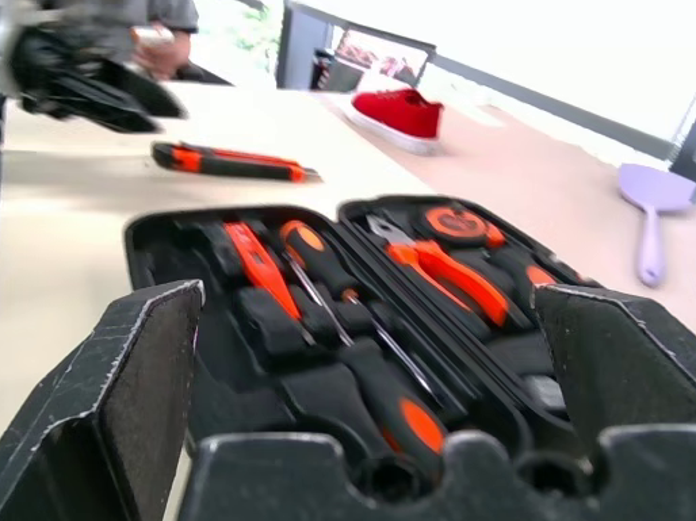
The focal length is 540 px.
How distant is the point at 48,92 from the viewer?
0.365m

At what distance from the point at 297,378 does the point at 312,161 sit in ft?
1.203

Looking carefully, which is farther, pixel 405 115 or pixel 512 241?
pixel 405 115

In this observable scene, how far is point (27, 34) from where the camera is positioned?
13.68 inches

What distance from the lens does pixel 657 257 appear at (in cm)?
49.3

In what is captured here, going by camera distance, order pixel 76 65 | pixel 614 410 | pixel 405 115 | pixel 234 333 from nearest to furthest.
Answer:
pixel 614 410, pixel 234 333, pixel 76 65, pixel 405 115

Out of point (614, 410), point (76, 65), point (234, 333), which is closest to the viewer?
point (614, 410)

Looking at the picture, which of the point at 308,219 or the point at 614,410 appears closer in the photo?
the point at 614,410

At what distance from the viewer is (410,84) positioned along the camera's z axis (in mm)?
1048

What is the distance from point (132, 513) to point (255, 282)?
0.247 metres

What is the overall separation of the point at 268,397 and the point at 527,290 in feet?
0.604

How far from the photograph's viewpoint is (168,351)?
0.264 ft

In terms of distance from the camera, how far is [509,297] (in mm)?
335

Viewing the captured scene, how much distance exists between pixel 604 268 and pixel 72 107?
1.448 feet

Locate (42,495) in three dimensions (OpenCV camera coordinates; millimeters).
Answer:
(-32, 25, 54)

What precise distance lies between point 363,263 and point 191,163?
0.210 metres

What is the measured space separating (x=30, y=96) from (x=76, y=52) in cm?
4.6

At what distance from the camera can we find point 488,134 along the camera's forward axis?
2.777ft

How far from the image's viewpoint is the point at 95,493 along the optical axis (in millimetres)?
60

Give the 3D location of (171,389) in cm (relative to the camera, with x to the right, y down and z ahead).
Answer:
(-2.7, 2.0, 8.1)

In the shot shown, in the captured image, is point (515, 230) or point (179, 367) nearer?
point (179, 367)

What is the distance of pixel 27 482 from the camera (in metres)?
0.053

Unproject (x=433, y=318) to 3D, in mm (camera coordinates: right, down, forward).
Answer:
(47, 32, 295)
